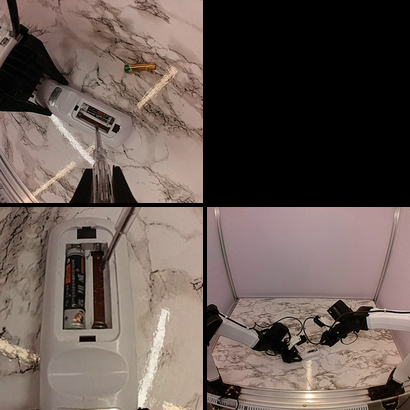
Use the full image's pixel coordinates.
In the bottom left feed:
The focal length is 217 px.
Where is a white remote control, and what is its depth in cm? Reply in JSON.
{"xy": [85, 380], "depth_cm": 8.3}
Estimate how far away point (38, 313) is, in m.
0.114
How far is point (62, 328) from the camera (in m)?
0.093
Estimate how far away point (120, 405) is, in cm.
8.0
